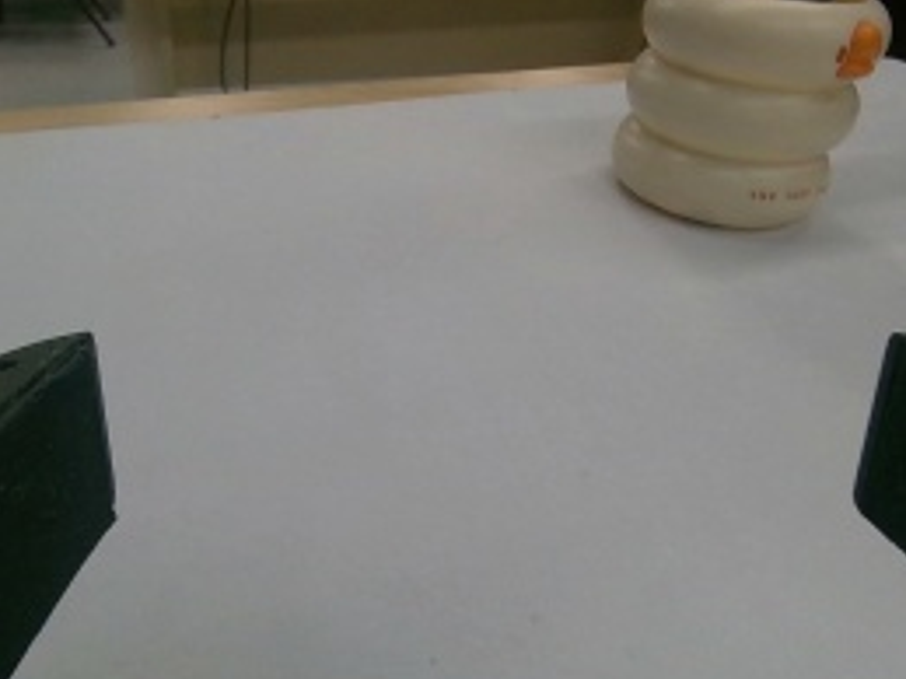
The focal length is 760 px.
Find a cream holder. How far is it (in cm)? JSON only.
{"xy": [743, 103], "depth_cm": 31.9}
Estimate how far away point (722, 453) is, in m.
0.227
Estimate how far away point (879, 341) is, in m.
0.286
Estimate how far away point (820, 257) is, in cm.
34.0
